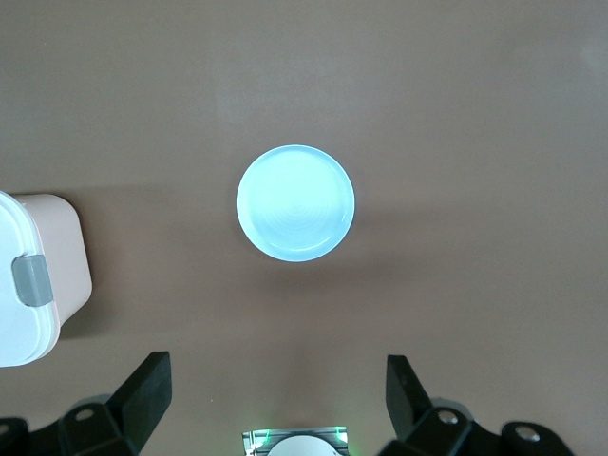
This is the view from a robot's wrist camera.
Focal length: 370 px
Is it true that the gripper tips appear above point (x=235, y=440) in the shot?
yes

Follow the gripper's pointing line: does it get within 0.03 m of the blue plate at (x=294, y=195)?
no

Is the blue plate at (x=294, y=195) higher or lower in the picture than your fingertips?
higher

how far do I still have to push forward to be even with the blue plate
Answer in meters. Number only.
0.437

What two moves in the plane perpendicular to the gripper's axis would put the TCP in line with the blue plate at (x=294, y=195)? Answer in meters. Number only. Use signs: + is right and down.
(-0.003, -0.065)

